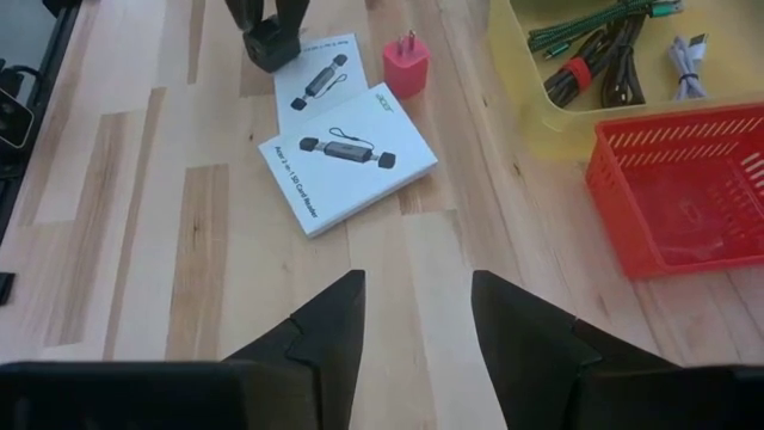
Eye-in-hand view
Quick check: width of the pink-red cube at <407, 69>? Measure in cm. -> My estimate is 3.9 cm.
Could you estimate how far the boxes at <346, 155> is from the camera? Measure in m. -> About 0.303 m.
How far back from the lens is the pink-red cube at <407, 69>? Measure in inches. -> The camera is 13.0 in from the pink-red cube at <407, 69>.
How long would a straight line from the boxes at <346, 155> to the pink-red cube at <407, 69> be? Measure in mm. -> Around 96 mm.
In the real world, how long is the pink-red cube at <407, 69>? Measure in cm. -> 5.5 cm or so.
